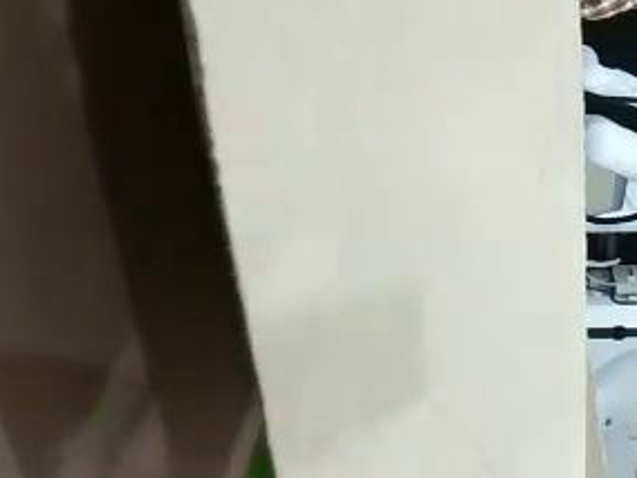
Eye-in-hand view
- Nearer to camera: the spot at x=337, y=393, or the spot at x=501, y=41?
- the spot at x=337, y=393
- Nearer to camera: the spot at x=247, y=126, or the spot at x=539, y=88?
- the spot at x=247, y=126
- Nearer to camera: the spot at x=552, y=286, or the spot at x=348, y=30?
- the spot at x=348, y=30
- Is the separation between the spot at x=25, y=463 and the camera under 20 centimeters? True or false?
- true
